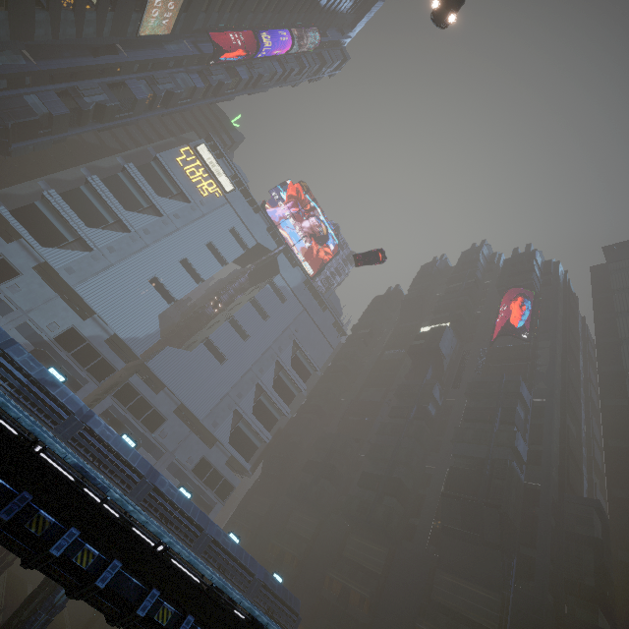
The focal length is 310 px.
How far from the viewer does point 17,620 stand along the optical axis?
56.2 feet

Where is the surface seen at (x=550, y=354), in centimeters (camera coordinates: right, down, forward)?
(3507, 590, 4666)

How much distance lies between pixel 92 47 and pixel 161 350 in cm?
4145

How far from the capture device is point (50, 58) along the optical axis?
3778cm

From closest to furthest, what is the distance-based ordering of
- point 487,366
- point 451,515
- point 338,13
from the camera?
point 451,515
point 487,366
point 338,13

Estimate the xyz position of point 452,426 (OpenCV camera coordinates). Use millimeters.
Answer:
(20293, 16393, 46219)

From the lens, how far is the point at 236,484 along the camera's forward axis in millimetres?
50562

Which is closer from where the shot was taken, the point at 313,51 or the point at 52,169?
the point at 52,169

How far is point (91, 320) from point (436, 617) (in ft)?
167

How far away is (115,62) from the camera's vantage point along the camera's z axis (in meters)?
42.9

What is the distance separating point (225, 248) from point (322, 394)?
116 ft

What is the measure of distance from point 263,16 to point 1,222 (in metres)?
57.6

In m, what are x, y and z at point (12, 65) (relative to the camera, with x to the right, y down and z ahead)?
(-33.78, -27.85, 35.16)

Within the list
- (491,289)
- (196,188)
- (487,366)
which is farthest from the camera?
(491,289)

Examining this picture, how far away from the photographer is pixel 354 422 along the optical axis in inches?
2296

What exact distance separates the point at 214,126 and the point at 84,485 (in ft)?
296

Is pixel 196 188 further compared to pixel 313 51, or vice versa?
pixel 313 51

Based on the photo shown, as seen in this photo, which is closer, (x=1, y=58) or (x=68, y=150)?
(x=1, y=58)

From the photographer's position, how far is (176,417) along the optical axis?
153ft

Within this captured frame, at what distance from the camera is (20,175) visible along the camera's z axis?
5134 cm

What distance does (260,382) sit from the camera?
187 feet

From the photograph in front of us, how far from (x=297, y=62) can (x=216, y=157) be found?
116 feet

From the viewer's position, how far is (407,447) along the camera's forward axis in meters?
43.0
